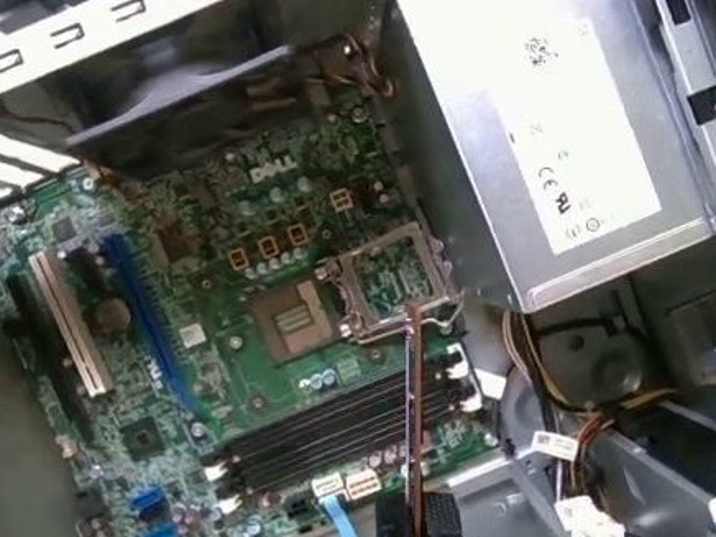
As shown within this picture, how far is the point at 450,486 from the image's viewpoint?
1.270ft

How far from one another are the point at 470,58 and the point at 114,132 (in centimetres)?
13.1

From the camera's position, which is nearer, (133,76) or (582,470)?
(133,76)

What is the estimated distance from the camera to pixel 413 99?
281 millimetres

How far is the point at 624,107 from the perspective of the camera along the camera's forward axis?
235 mm

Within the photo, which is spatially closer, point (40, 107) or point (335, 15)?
point (40, 107)

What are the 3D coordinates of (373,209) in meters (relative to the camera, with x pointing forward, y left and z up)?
(0.375, -0.009, 0.033)

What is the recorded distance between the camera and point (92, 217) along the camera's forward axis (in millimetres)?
377

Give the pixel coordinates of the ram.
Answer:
[411, 413]

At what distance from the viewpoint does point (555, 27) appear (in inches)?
9.26

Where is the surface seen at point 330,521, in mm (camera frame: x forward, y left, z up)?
(366, 16, -147)

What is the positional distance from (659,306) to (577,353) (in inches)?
2.13

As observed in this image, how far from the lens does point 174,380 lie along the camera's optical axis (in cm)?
37.3

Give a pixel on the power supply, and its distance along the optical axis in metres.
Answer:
[542, 133], 0.236 metres

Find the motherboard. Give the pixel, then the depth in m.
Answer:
(248, 296), 0.376 m

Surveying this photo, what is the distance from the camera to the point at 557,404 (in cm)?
37.4

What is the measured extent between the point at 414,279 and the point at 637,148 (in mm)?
163

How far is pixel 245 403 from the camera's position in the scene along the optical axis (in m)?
0.377

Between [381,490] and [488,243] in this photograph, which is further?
[381,490]

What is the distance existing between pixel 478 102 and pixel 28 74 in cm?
15.3
